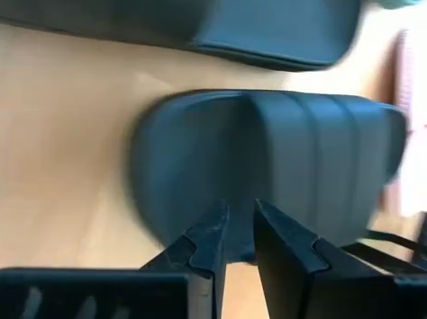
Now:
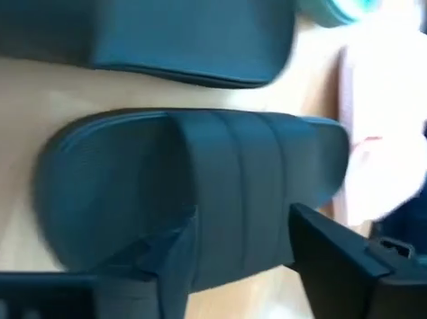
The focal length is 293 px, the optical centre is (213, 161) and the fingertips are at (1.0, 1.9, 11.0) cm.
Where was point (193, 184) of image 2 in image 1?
[267, 160]
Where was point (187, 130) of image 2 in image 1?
[265, 109]
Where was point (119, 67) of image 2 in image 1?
[205, 49]
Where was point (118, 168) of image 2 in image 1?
[197, 144]
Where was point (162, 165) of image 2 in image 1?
[237, 142]
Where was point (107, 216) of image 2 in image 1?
[186, 190]
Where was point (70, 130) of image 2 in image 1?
[154, 108]
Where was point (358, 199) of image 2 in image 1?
[412, 188]
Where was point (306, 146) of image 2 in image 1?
[376, 129]
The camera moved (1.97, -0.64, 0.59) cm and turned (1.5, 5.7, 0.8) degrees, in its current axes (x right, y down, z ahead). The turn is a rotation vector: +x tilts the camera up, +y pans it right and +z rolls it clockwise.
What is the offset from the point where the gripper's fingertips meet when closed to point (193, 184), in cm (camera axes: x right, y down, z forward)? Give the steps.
In image 1: (267, 160)
Lens distortion: small
Without the rotation = (267, 160) rotated by (-1.5, -5.7, -0.8) degrees = (237, 167)
Shift in x = 237 - 193 = 44 px
Pixels from centre = 237 - 213 = 24 px
Depth = (focal length * move right - pixels from centre * move ahead) / shift = (293 * 1.97 - 24 * 0.59) / 44 = (577.21 - 14.16) / 44 = 563.05 / 44 = 12.8 cm
Right of the camera = (x - centre x) * depth / focal length = (193 - 213) * 12.8 / 293 = -0.9 cm
Down from the camera = (y - centre y) * depth / focal length = (184 - 161) * 12.8 / 293 = 1.0 cm
Offset = (right, down, depth) - fingertips = (-0.9, 1.0, 12.8) - (1.0, 1.9, 11.0) = (-1.9, -0.9, 1.8) cm
Between the fingers? no
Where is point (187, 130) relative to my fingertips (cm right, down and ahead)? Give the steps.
In image 1: (265, 109)
Lens distortion: small
Without the rotation = (265, 109) rotated by (-1.5, -5.7, -0.8) degrees = (235, 117)
Shift in x = 235 - 187 = 48 px
Pixels from centre = 235 - 213 = 22 px
Depth = (focal length * move right - pixels from centre * move ahead) / shift = (293 * 1.97 - 22 * 0.59) / 48 = (577.21 - 12.98) / 48 = 564.23 / 48 = 11.8 cm
Right of the camera = (x - centre x) * depth / focal length = (187 - 213) * 11.8 / 293 = -1.0 cm
Down from the camera = (y - centre y) * depth / focal length = (130 - 161) * 11.8 / 293 = -1.2 cm
Offset = (right, down, depth) - fingertips = (-1.0, -1.2, 11.8) - (1.0, 1.9, 11.0) = (-2.0, -3.1, 0.8) cm
Between the fingers? no
